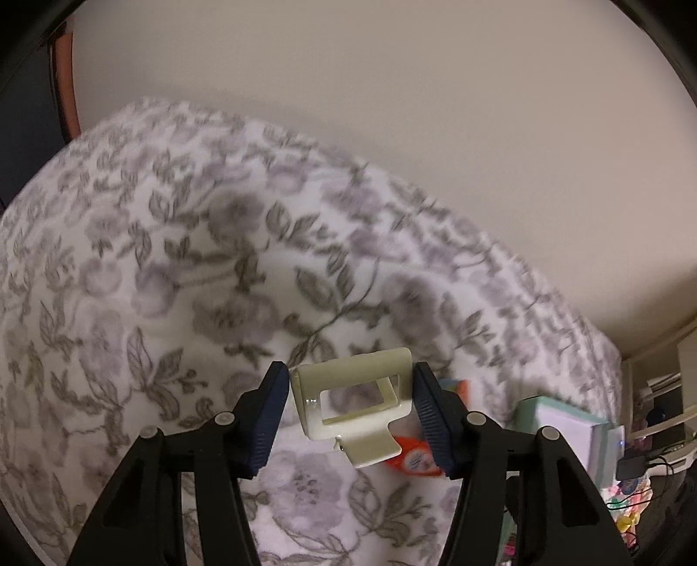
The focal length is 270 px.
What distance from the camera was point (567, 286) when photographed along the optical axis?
35.1 cm

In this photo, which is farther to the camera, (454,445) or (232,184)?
(232,184)

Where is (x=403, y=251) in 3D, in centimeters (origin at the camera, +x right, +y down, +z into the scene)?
(6.1, -5.2, 28.5)

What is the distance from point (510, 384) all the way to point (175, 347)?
0.329 metres

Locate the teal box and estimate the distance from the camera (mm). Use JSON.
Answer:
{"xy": [561, 422], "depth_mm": 237}

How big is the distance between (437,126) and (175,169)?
0.345 metres

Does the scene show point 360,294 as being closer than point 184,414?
No

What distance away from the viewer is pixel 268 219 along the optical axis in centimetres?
26.0

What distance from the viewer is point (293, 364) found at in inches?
8.02

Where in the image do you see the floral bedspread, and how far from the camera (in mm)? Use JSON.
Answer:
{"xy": [174, 283], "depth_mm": 204}

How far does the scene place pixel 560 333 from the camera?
1.007ft

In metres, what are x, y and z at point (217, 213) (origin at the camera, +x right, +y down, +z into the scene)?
(-0.137, -0.091, 0.248)

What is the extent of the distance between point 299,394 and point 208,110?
50.4 centimetres

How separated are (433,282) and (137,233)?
0.324 m

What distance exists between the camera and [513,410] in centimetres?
23.2

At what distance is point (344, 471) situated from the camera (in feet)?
0.572

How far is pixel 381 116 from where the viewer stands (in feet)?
0.992

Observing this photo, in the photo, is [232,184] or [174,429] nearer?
[174,429]

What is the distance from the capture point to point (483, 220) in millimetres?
345
